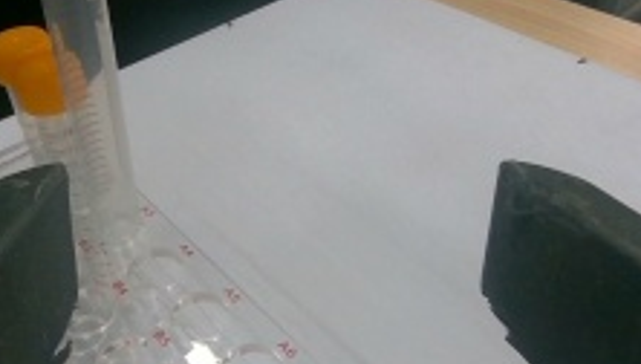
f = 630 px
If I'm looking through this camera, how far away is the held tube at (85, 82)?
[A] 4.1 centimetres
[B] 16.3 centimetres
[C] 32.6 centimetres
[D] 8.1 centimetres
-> B
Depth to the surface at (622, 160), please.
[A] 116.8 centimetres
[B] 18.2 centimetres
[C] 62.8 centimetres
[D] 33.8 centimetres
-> D
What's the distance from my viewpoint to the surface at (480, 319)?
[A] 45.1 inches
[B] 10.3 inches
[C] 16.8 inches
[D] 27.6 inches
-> B
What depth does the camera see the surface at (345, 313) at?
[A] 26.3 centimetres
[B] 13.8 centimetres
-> A
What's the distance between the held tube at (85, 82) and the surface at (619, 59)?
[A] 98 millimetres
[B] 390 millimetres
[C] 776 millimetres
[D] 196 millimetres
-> B
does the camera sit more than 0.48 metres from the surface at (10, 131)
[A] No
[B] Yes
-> A
